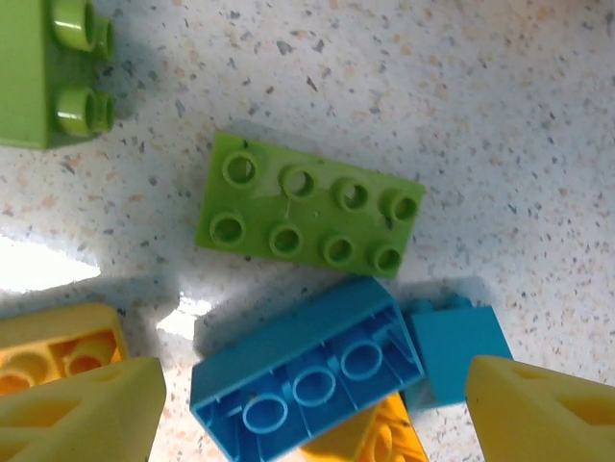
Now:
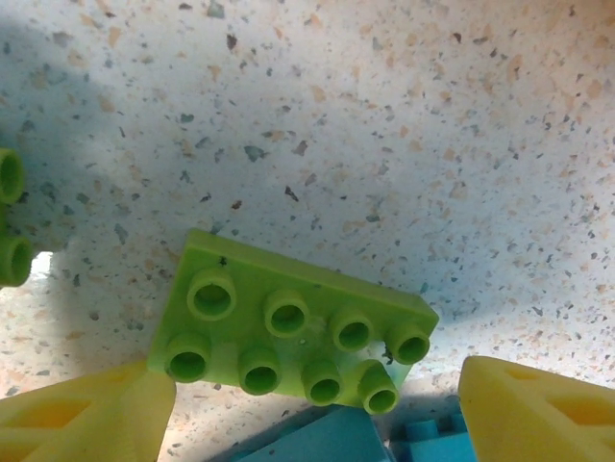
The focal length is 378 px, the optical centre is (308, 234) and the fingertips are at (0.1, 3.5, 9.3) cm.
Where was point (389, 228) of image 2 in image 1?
[388, 120]
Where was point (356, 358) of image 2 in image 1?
[362, 226]
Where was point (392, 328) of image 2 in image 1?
[389, 197]
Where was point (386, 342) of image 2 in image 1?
[387, 212]
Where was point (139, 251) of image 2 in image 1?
[192, 125]
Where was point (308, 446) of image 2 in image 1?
[327, 307]
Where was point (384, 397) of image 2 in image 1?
[390, 255]
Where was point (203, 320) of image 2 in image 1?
[235, 189]
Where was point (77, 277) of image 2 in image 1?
[142, 144]
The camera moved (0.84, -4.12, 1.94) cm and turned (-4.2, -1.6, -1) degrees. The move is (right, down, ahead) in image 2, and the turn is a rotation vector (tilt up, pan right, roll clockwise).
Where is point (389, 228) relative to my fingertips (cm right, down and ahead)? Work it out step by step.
In image 1: (388, 120)
Lens distortion: small
Corrected for the turn = (388, 120) rotated by (4.2, 1.6, 1) degrees = (404, 90)
Parallax in y = 90 − 228 = -138 px
Pixels from centre = 90 − 234 = -144 px
Depth = (focal length × move down − pixels from centre × move ahead) ÷ parallax = (378 × (-4.12) − (-144) × 1.94) ÷ (-138) = (-1557.36 − (-279.36)) ÷ (-138) = -1278 ÷ (-138) = 9.3 cm
Right of the camera = (x − centre x) × depth ÷ focal length = (389 − 308) × 9.3 ÷ 378 = 2.0 cm
Down from the camera = (y − centre y) × depth ÷ focal length = (228 − 234) × 9.3 ÷ 378 = -0.1 cm
From the fingertips = (right, down, depth) − fingertips = (2.0, -0.1, 9.3) − (0.1, 3.5, 9.3) = (1.9, -3.6, 0.0) cm
Would closing now pinch that exact spot? no
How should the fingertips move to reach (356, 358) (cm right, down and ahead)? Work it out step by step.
In image 1: (362, 226)
Lens distortion: small
Corrected for the turn = (362, 226) rotated by (4.2, 1.6, 1) degrees = (373, 199)
Parallax in y = 199 − 358 = -159 px
Pixels from centre = 199 − 234 = -35 px
Depth = (focal length × move down − pixels from centre × move ahead) ÷ parallax = (378 × (-4.12) − (-35) × 1.94) ÷ (-159) = (-1557.36 − (-67.9)) ÷ (-159) = -1489.46 ÷ (-159) = 9.4 cm
Right of the camera = (x − centre x) × depth ÷ focal length = (356 − 308) × 9.4 ÷ 378 = 1.2 cm
Down from the camera = (y − centre y) × depth ÷ focal length = (358 − 234) × 9.4 ÷ 378 = 3.1 cm
From the fingertips = (right, down, depth) − fingertips = (1.2, 3.1, 9.4) − (0.1, 3.5, 9.3) = (1.1, -0.4, 0.1) cm
Would closing now pinch that exact spot? yes
